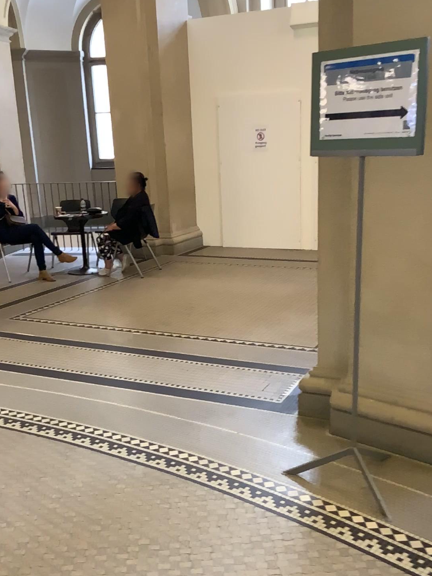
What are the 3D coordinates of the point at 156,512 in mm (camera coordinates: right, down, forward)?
(-246, 935, 2627)

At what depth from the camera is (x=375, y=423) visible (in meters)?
3.11

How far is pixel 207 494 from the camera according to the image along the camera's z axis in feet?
9.02

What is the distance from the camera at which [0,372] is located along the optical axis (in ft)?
14.7

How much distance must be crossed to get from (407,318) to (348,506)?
92cm

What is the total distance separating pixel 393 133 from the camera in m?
2.39

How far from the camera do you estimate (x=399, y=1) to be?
271 centimetres

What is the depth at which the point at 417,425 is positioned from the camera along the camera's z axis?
2.97 metres

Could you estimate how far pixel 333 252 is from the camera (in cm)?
324

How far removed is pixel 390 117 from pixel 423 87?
0.15m

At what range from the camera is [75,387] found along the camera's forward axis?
4.13 metres

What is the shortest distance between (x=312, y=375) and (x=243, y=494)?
101cm

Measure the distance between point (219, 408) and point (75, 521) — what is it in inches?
49.8

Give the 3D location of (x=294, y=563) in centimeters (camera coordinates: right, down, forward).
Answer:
(28, 100, 227)

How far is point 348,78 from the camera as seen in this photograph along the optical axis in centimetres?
246

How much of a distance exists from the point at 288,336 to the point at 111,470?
2123 mm

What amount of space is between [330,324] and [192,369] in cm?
127

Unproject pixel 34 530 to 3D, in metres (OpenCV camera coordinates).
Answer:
(-0.73, 0.98, 2.54)
